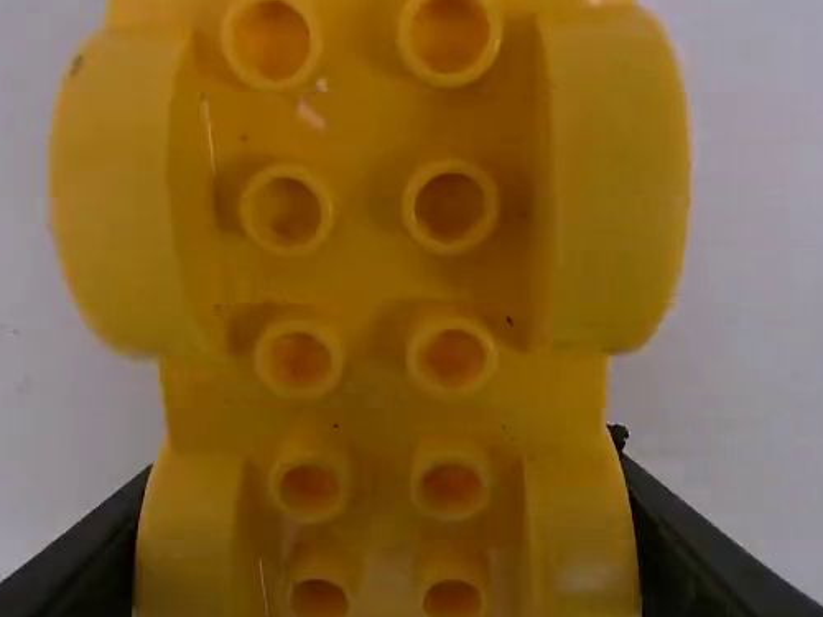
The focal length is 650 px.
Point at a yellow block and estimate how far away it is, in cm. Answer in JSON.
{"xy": [371, 191], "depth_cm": 6.7}
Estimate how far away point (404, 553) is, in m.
0.079
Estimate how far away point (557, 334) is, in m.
0.061
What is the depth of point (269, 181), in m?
0.064
